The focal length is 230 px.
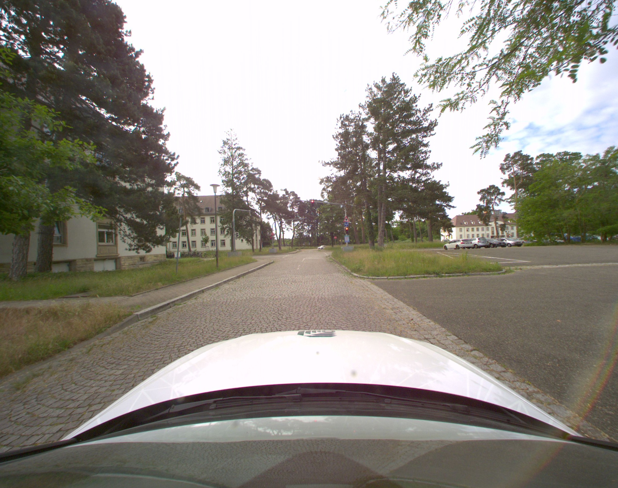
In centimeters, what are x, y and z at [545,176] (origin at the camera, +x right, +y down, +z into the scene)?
(2822, -788, 2809)

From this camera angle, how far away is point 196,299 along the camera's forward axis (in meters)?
7.31

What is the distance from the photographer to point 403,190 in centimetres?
2351

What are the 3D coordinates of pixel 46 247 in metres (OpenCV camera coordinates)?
(-15.21, 0.26, 13.17)

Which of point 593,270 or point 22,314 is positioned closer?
point 22,314

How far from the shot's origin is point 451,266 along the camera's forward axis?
10.7 metres

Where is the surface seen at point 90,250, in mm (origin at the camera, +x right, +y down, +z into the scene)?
(-18984, 692, 19649)

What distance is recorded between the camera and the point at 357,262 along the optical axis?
13.3m

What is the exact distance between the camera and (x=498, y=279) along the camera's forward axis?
831 cm

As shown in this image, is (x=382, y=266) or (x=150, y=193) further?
(x=150, y=193)

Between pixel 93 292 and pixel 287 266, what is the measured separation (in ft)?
35.4

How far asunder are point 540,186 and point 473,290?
3293 centimetres

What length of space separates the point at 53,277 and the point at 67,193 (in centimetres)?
911

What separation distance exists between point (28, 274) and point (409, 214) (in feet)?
105

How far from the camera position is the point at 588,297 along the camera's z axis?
532 centimetres

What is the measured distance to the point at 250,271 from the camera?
1489 centimetres

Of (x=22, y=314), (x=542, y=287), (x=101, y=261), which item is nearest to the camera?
(x=22, y=314)

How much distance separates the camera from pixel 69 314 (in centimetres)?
506

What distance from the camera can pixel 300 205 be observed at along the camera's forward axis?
69865 mm

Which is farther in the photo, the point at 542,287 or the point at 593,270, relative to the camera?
the point at 593,270

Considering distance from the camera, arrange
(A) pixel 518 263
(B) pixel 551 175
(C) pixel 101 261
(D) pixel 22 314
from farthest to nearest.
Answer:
(B) pixel 551 175
(C) pixel 101 261
(A) pixel 518 263
(D) pixel 22 314

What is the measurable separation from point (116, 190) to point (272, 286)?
10708 millimetres

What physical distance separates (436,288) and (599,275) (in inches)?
243
